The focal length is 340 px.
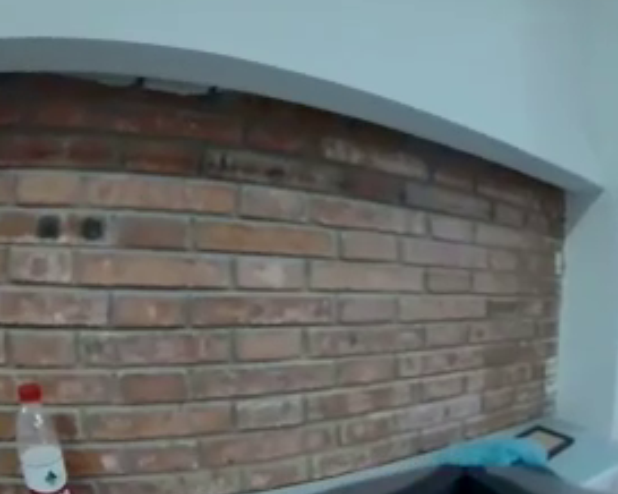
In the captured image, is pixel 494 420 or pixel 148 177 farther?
pixel 494 420

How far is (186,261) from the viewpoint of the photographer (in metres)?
0.571

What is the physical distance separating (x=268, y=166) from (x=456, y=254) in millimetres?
414

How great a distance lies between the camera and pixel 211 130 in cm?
59.6

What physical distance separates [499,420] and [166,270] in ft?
2.572

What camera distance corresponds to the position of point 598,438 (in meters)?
0.529

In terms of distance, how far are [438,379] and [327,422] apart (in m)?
0.253

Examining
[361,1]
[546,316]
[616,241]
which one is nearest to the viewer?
[361,1]

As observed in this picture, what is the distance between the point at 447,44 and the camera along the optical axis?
1.847ft

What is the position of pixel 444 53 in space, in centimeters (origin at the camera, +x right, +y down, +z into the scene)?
(21.7, -36.2, 56.1)

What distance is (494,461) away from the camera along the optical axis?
469mm

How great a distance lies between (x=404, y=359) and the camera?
0.638m

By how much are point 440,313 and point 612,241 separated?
50.9 centimetres

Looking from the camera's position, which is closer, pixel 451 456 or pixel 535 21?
pixel 451 456

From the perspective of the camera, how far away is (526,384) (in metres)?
0.709

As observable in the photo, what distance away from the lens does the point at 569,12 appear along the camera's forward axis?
69.9cm

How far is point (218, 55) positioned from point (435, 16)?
1.280 feet

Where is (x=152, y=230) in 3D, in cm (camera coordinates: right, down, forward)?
(-24.3, -2.9, 56.3)

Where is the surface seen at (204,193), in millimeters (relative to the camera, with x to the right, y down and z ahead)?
(-167, -85, 586)

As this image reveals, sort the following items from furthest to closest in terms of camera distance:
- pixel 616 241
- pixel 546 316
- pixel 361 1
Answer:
1. pixel 546 316
2. pixel 616 241
3. pixel 361 1

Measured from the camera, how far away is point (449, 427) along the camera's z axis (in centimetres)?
64.6

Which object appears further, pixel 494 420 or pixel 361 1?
pixel 494 420

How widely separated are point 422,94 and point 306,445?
64.5cm
